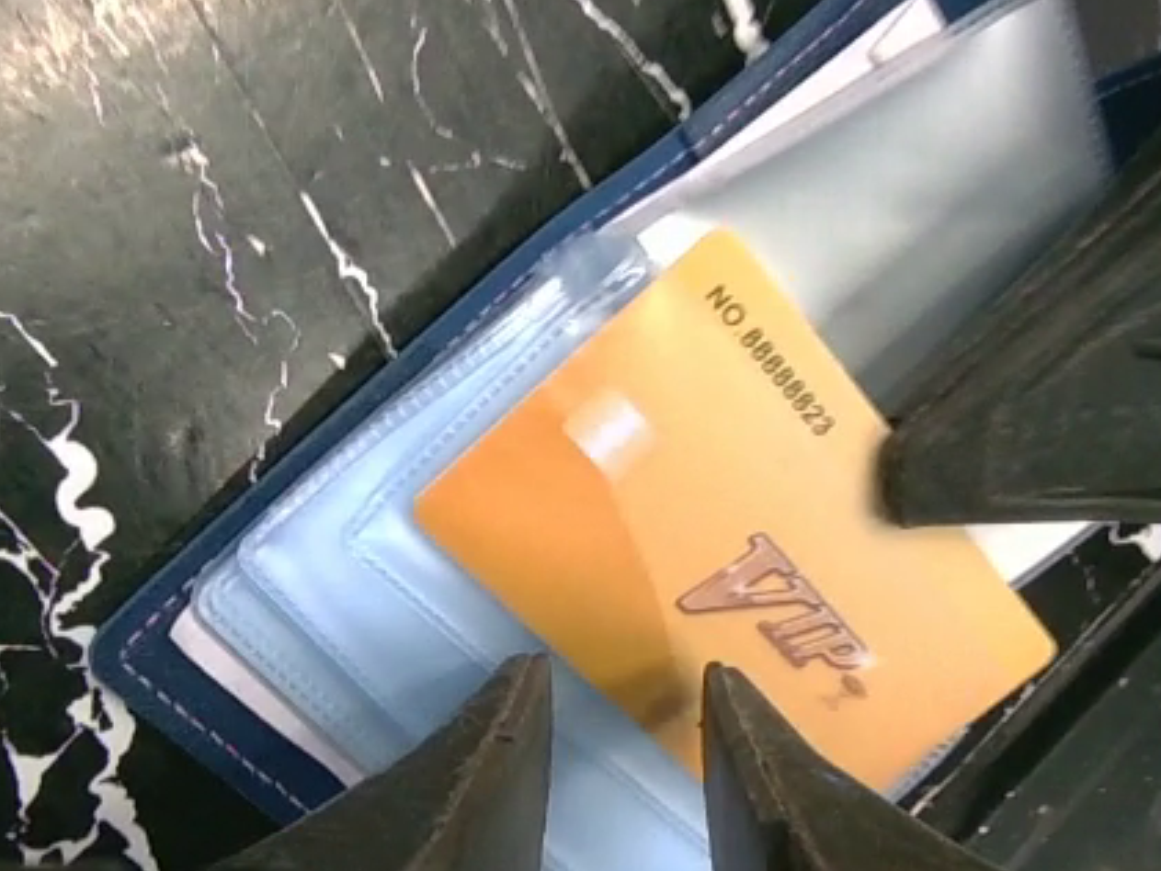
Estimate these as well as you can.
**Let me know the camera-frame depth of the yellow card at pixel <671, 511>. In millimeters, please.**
144 millimeters

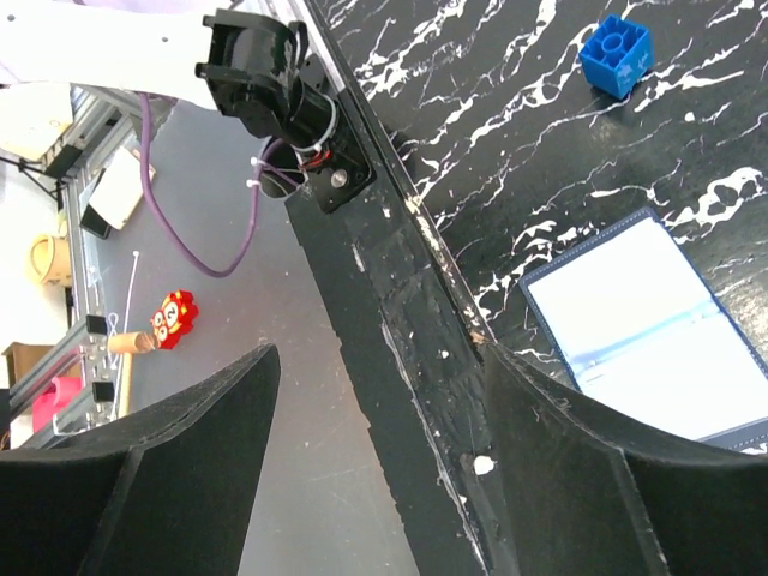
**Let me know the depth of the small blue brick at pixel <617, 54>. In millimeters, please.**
319 millimeters

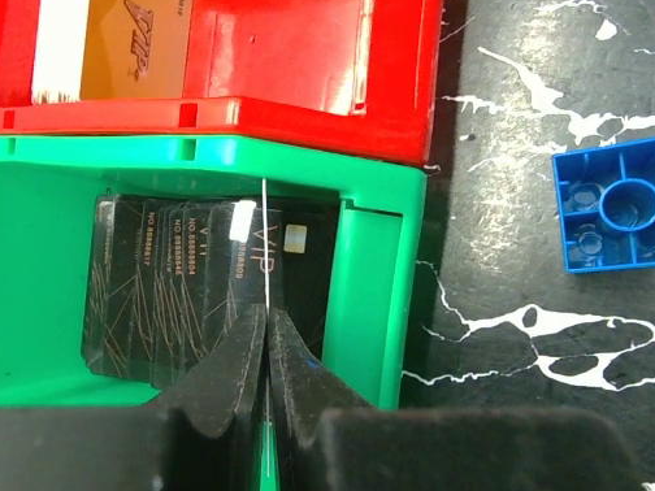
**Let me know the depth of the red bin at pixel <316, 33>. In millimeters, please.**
215 millimeters

